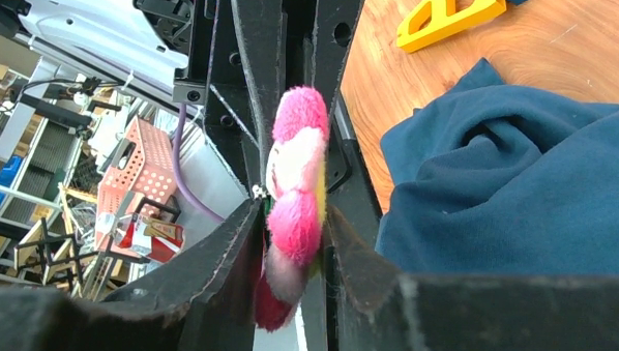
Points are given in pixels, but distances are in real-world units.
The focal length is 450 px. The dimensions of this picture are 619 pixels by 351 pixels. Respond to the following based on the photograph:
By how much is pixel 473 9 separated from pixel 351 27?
0.912 ft

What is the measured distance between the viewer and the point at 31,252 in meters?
3.197

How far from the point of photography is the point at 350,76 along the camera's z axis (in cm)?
56.3

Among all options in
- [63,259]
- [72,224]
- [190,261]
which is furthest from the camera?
[72,224]

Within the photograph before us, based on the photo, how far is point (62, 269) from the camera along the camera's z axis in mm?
3124

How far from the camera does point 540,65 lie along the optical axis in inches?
13.84

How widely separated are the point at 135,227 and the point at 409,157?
514 millimetres

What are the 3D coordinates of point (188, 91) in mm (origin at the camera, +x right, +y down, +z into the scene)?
(-56, -39, 204)

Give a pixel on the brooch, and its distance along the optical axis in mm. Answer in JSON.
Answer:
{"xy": [298, 183], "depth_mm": 109}

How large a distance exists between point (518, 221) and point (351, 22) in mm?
100

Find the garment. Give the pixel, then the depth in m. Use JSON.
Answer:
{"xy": [598, 179], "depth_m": 0.178}

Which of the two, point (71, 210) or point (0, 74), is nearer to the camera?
point (71, 210)

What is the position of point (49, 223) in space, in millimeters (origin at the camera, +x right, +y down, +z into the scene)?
(-2203, 401, 3750)

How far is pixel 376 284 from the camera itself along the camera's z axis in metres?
0.080

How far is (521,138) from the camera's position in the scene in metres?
0.220

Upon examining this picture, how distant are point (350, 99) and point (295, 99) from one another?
430 millimetres

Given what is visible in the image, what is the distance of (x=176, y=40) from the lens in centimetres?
31.9

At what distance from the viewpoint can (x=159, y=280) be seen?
0.082 meters

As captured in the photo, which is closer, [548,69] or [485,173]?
[485,173]
